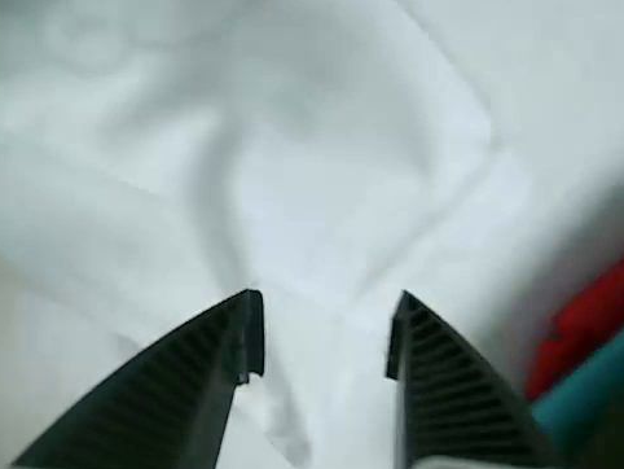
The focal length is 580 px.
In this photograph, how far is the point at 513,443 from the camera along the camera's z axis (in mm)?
87

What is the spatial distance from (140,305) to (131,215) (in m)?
0.034

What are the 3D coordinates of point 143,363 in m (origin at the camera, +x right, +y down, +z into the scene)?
(-0.030, 0.023, 0.104)

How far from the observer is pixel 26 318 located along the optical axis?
0.215m

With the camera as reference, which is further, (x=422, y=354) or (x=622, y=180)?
(x=622, y=180)

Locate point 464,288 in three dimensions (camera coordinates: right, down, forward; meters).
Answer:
(0.059, 0.021, 0.230)

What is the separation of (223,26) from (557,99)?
0.406ft

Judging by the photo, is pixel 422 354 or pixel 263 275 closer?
pixel 422 354

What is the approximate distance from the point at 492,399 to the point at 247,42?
0.492ft

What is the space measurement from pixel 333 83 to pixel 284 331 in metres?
0.095

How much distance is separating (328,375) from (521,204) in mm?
100

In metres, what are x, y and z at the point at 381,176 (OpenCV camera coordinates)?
(0.026, -0.021, 0.217)

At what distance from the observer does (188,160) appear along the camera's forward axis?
0.684 feet

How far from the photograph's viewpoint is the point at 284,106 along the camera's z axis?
208 millimetres

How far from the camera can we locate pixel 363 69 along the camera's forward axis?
207 mm

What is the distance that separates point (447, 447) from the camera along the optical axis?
0.086 meters

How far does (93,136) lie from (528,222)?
0.538 ft

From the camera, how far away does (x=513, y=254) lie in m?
0.229

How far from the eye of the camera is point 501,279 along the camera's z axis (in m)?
0.230

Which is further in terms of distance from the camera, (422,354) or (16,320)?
(16,320)

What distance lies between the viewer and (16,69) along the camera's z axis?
0.642 feet
